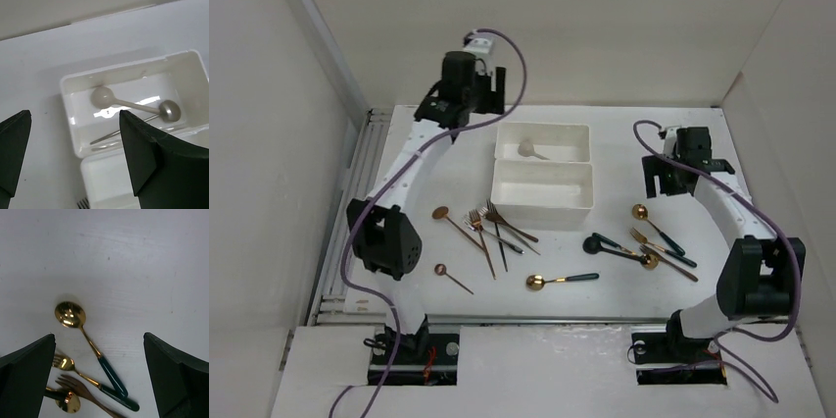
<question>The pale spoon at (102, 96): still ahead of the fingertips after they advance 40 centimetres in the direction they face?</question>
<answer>no</answer>
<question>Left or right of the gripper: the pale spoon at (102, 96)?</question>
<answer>right</answer>
